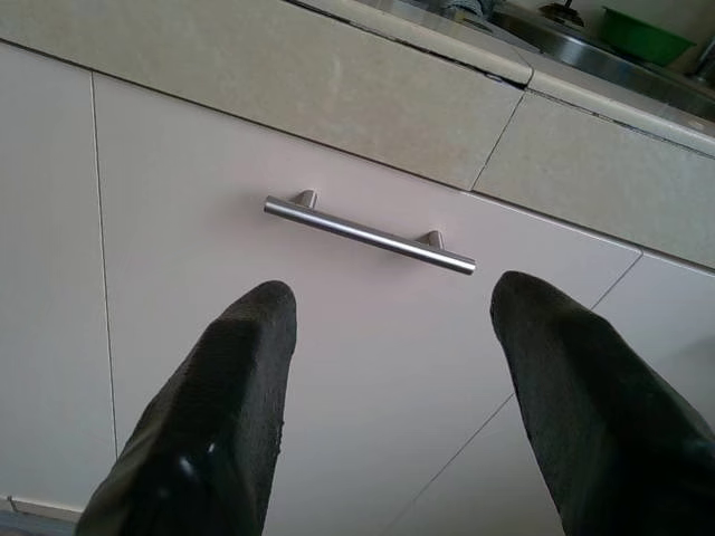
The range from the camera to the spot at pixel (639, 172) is 0.295 m.
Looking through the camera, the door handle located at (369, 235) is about 0.309 m away.
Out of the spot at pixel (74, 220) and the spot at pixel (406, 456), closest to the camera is the spot at pixel (74, 220).
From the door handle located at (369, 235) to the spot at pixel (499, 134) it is 0.105 m.
